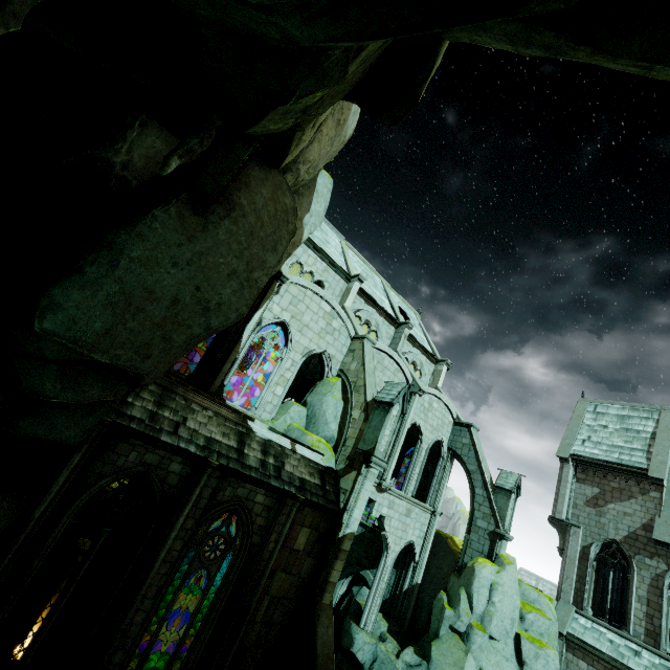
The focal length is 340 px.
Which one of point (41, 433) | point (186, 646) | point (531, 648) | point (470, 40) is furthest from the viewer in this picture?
point (531, 648)

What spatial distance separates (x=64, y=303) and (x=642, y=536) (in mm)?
28382

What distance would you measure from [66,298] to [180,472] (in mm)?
6189

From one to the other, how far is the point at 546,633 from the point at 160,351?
22.7m

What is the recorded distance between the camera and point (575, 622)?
61.2ft

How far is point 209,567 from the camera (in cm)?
1016

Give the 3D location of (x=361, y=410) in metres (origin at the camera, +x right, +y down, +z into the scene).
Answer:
(1.22, 3.46, 15.29)

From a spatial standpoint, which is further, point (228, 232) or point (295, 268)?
point (295, 268)

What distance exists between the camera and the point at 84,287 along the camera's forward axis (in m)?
5.71

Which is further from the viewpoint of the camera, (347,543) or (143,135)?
(347,543)

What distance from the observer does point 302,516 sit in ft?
39.8

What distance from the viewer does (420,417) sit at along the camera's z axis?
22641mm

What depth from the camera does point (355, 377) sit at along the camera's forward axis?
16938mm

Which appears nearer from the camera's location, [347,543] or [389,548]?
[347,543]

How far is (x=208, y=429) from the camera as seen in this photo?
10.8m

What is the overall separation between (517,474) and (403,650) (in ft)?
37.4

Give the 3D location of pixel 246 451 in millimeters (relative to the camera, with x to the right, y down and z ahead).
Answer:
(-3012, 3974, 11406)

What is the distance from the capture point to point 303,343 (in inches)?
671

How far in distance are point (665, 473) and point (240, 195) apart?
26.7 m

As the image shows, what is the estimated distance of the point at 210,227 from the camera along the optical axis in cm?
708

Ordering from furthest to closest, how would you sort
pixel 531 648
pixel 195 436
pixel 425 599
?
1. pixel 425 599
2. pixel 531 648
3. pixel 195 436

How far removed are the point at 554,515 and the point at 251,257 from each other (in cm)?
2561

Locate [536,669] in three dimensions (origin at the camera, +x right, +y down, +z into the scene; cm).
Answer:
(949, 1576, 1578)
